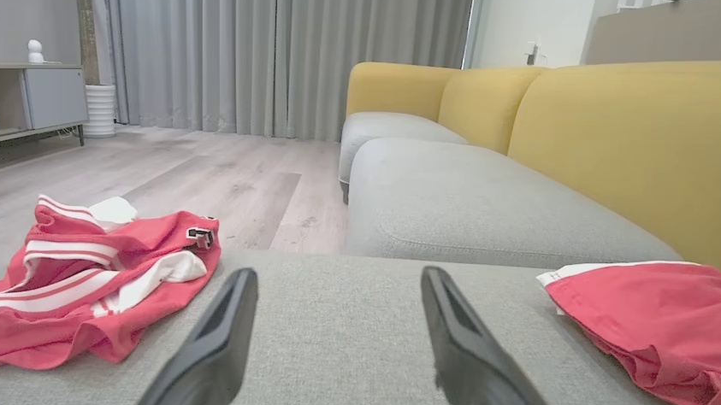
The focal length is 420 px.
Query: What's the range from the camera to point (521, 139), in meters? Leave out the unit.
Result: 1.62
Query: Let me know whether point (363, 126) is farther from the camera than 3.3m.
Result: No
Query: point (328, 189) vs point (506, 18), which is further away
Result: point (506, 18)
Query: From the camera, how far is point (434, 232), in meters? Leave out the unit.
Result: 0.70
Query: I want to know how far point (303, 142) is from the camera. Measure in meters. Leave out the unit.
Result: 3.58
